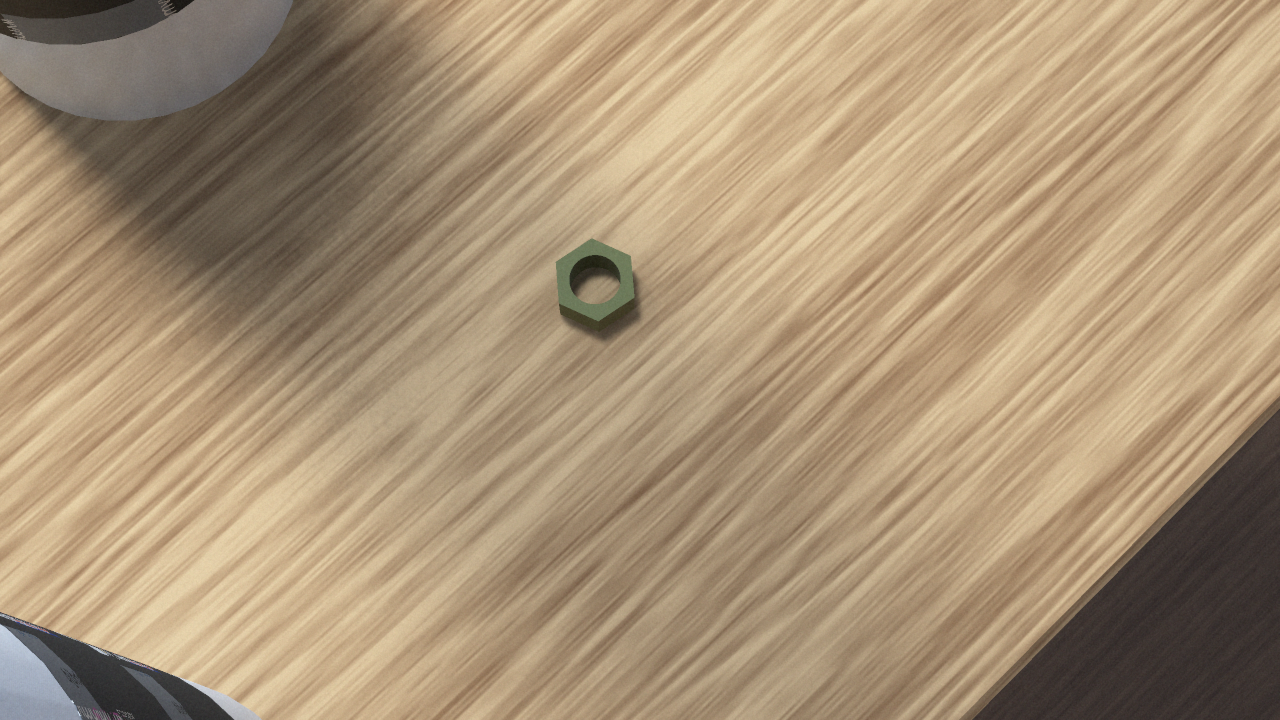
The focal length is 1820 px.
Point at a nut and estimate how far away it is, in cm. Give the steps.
Location: (592, 259)
Edge pixels: (591, 238), (599, 331)
Apparent size = sqrt((599 - 591)^2 + (331 - 238)^2) = 93 px
Actual size ≈ 2.0 cm
Depth = focal length * actual size / apparent size = 1820 * 2.0 / 93 = 39.1 cm
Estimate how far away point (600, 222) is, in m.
0.40
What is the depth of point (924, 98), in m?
0.41
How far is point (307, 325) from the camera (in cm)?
39.1
